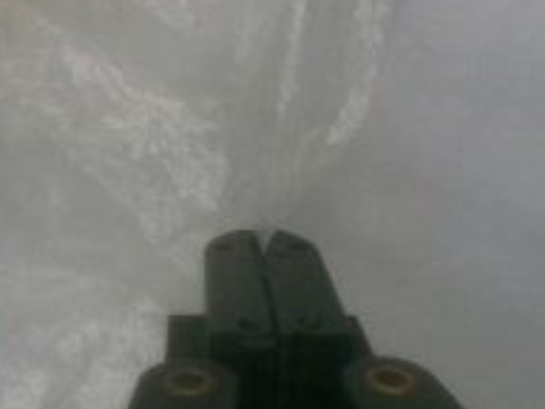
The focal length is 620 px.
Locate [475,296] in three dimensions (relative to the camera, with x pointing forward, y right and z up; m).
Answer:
(0.135, 0.042, -0.020)

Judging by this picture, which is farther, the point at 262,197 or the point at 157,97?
the point at 157,97

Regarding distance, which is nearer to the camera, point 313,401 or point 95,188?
point 313,401

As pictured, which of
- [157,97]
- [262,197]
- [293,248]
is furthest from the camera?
[157,97]

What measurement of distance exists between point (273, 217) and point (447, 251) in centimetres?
4.0

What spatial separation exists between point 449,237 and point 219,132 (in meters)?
0.06

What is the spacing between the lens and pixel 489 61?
0.16m

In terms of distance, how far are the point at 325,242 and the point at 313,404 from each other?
0.201ft

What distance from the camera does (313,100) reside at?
141 mm

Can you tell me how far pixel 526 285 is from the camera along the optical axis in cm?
13.6

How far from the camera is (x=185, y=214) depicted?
0.14 metres

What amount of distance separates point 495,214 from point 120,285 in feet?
0.28

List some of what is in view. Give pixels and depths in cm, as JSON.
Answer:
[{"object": "plastic bag", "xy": [69, 112], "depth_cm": 15.8}]

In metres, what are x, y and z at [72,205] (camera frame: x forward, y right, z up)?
(0.149, -0.050, 0.000)

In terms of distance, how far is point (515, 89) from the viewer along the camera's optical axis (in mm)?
156

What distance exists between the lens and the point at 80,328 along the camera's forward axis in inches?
5.30

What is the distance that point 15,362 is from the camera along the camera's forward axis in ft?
0.43

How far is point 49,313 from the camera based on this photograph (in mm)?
139
